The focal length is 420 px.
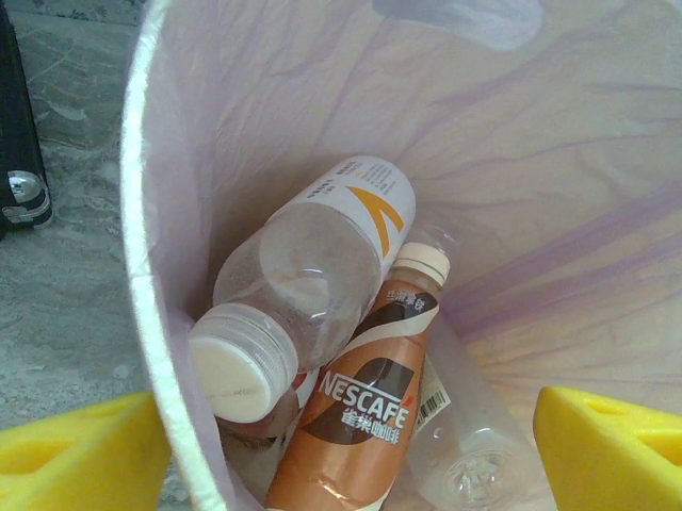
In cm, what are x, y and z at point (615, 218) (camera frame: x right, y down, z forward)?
(13.3, -1.8, 20.5)

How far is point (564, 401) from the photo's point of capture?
0.264ft

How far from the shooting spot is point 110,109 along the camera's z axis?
38.4cm

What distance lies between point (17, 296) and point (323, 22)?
0.969ft

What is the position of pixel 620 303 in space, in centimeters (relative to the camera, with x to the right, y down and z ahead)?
(13.3, 2.3, 20.1)

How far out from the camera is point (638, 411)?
75mm

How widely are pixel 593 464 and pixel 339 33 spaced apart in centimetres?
16.8

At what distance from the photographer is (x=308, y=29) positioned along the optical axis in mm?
165

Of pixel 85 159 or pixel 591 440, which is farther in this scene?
pixel 85 159

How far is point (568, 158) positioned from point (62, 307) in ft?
1.147

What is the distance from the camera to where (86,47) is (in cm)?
39.9

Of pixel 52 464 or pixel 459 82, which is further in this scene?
pixel 459 82

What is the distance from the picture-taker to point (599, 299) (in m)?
0.212

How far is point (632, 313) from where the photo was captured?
0.195 metres

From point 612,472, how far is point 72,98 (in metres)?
0.459

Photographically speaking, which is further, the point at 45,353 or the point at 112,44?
the point at 112,44

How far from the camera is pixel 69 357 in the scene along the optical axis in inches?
11.82

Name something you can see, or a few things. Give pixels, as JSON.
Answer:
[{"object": "bin", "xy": [554, 192]}, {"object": "clear bottle", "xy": [321, 266]}, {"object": "brown coffee bottle", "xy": [369, 421]}]
